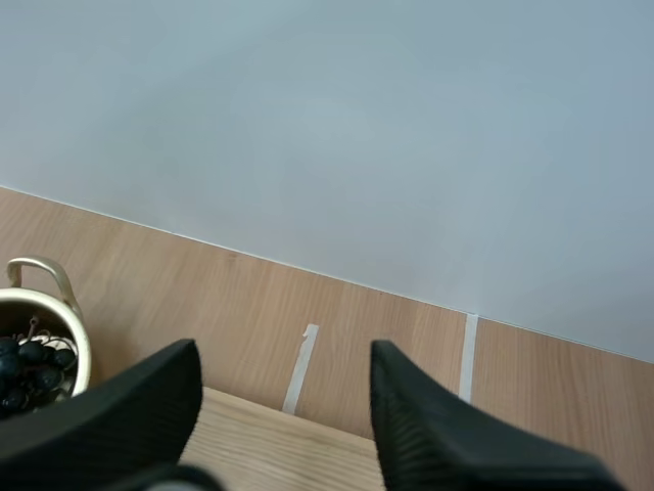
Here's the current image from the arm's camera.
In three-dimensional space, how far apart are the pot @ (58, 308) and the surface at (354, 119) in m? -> That's roughly 0.294 m.
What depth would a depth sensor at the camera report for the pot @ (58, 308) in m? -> Roughly 0.336 m.
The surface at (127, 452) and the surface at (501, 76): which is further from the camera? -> That's the surface at (501, 76).
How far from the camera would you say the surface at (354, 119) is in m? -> About 0.240 m from the camera.
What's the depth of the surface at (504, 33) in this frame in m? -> Its depth is about 0.174 m.
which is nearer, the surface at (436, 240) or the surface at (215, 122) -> Pretty sure it's the surface at (215, 122).
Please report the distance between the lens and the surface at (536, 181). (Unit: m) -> 0.243 m.
